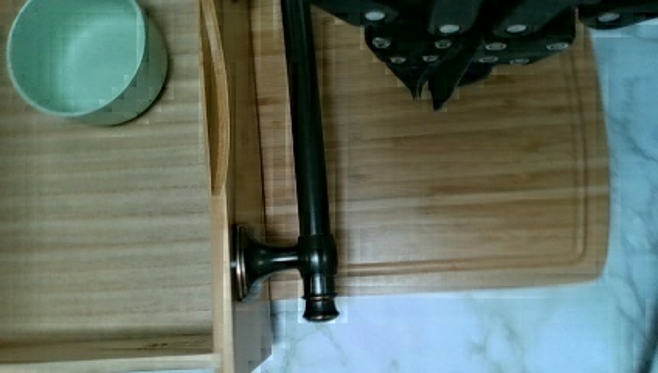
### In terms of distance from the camera, by what margin does the surface at 287,238 exceed the surface at 169,350?
0.067 m

### the depth at the surface at 371,316?
0.396 m

### How much distance lies between the surface at 565,233 and the surface at 110,30, point to point?
0.408 m

### Give me the range from the camera to the surface at 469,350.
0.383 m

### Estimate how far from the lens the surface at 458,297 is.
0.389 m

### What is the distance between the surface at 169,350 and the surface at 371,316, measured point to point?
0.159 m

